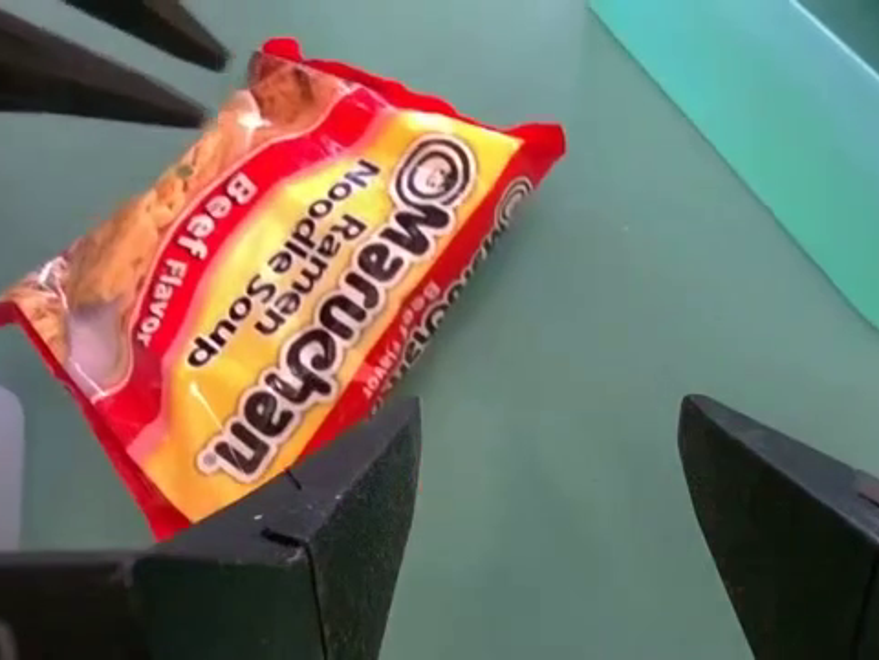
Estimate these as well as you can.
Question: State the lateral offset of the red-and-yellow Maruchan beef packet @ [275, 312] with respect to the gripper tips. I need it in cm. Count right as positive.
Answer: -6.9

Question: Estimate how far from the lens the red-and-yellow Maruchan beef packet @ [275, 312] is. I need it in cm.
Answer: 15.0

